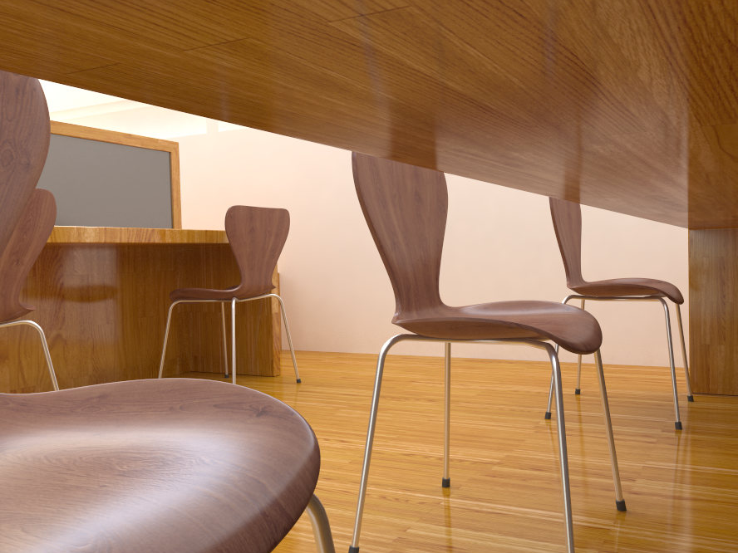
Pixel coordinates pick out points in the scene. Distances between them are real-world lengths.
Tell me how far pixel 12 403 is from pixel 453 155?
407 mm

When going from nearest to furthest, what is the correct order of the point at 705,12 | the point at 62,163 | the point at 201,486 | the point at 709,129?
the point at 705,12 < the point at 709,129 < the point at 201,486 < the point at 62,163

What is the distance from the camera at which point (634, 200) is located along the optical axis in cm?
93

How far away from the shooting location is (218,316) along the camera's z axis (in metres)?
3.20

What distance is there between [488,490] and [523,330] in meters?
0.57

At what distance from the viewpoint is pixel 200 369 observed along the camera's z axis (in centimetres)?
326

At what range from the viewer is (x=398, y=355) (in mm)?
3619

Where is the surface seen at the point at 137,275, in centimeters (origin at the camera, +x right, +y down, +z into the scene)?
(-94, 0, 301)

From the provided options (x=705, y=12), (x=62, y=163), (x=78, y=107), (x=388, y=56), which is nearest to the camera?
(x=705, y=12)

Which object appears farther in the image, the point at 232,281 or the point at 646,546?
the point at 232,281

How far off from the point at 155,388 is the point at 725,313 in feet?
7.47

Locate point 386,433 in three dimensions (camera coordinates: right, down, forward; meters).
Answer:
(0.05, 0.44, 2.06)

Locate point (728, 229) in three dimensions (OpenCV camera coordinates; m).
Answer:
(1.18, -0.15, 2.42)

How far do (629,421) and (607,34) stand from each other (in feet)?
6.84

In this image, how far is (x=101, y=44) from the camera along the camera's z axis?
0.20 meters

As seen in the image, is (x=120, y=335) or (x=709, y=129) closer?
(x=709, y=129)

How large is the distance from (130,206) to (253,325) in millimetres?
703

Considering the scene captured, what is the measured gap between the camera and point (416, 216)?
55.4 inches

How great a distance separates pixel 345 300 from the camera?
3.78 metres

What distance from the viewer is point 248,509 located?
0.42 m

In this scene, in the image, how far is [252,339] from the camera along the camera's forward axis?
10.2ft

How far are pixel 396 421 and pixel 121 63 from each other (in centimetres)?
204

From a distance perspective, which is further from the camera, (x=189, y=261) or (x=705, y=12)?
(x=189, y=261)
